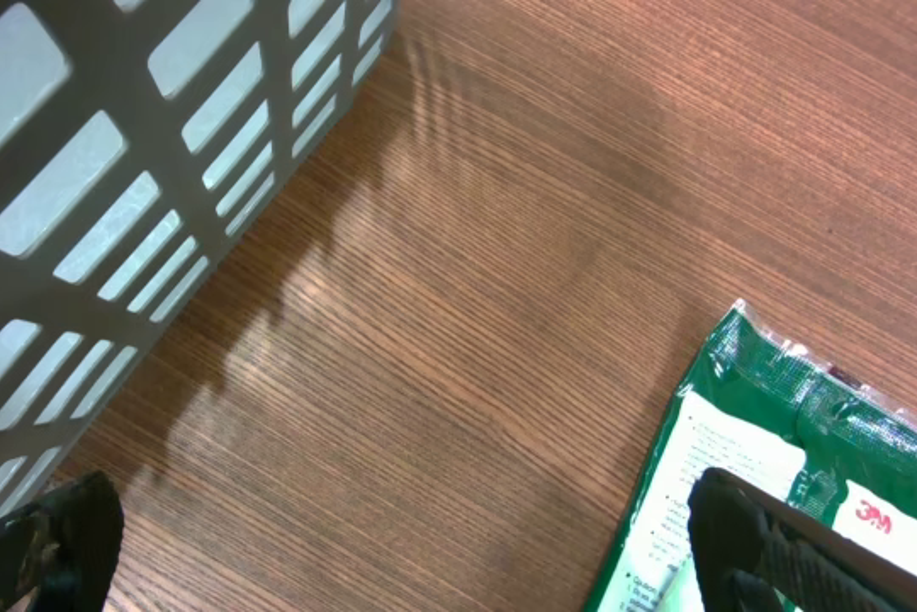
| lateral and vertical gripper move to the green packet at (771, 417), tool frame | right by 15.2 cm, down by 7.0 cm |
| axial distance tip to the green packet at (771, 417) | 11.6 cm |
